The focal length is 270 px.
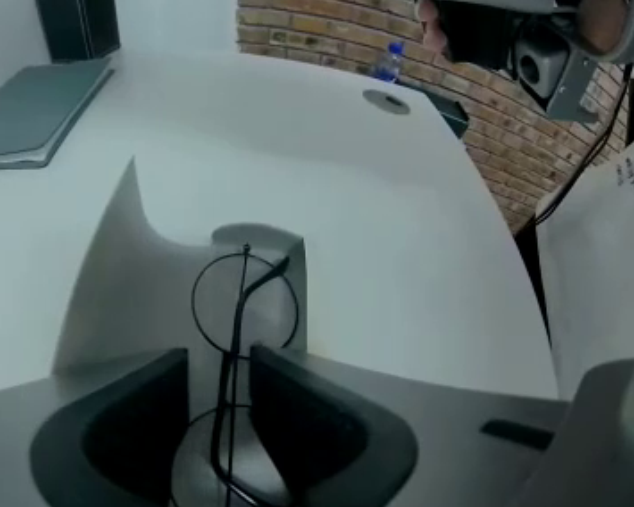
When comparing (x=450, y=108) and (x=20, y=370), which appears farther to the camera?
(x=450, y=108)

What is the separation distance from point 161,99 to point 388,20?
35.76 inches

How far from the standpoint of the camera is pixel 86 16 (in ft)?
0.634

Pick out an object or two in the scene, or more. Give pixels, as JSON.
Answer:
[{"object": "glasses", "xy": [249, 300]}]

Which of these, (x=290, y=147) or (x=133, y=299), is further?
(x=290, y=147)

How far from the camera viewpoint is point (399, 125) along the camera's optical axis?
32.2 centimetres

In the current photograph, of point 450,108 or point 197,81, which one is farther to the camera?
point 450,108

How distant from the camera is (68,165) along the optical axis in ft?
0.470

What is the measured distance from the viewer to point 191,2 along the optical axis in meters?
0.507

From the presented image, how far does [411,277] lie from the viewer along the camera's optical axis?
0.613 ft

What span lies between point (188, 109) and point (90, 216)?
16.2cm

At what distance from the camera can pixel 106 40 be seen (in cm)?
25.4

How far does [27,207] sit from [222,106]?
0.213 m

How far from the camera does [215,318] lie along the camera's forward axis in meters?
0.129

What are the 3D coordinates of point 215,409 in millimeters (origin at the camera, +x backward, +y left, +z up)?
(-111, 42, -74)

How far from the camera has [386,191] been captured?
232 mm

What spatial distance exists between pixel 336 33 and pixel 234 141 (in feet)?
2.843

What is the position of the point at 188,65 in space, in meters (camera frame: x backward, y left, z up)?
(-0.297, 0.166, 0.272)
